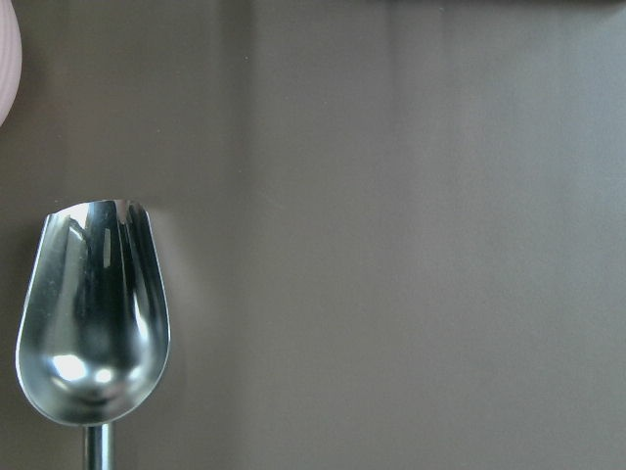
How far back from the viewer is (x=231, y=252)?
32.5 centimetres

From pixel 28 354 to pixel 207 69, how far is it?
0.224 m

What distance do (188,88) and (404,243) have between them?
0.192 metres

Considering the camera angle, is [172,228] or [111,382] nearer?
[111,382]

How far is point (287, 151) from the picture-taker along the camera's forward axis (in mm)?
328

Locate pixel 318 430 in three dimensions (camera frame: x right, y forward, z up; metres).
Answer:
(0.003, 0.323, -0.141)

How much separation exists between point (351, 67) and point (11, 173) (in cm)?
25.7

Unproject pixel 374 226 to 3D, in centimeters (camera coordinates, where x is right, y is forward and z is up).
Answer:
(4.3, 32.8, 0.5)

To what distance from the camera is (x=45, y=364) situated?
283 mm

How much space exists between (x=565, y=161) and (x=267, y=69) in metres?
0.228

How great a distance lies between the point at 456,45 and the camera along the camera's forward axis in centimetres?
33.2

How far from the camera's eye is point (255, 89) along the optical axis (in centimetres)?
32.8

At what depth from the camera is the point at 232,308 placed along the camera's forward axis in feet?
1.063

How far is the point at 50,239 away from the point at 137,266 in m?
0.058

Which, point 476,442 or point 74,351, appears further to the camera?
point 476,442

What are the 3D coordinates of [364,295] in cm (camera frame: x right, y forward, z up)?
(3.6, 32.6, -4.4)

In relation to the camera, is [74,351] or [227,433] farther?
[227,433]

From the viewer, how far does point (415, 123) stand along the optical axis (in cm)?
33.0

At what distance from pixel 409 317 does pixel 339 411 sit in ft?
0.274

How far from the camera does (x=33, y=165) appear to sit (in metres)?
0.324

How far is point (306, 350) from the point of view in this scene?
1.065 ft
